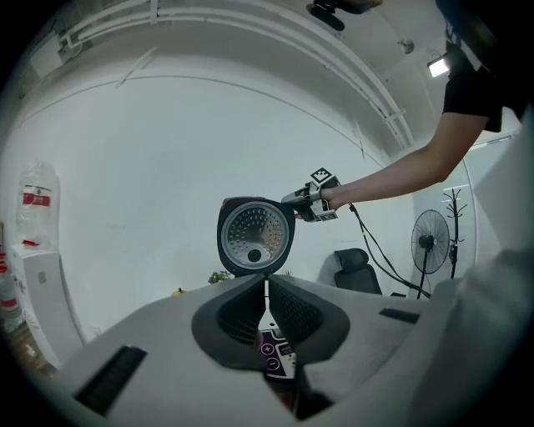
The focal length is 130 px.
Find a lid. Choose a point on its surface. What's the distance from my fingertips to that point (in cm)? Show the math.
Where the fingertips would meet: pixel (275, 270), depth: about 11.0 cm
Lid: pixel (254, 236), depth: about 42.7 cm
Ahead = object depth - fingertip depth = 42.7 - 11.0 = 31.7 cm
Right of the fingertips: about -4.7 cm
Down from the fingertips: about 2.9 cm
Distance = sqrt(ahead^2 + right^2 + down^2) = sqrt(31.7^2 + (-4.7)^2 + 2.9^2) = 32.2 cm
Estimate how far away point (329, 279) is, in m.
0.83
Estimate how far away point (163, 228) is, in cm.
49.4
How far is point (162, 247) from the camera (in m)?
0.48
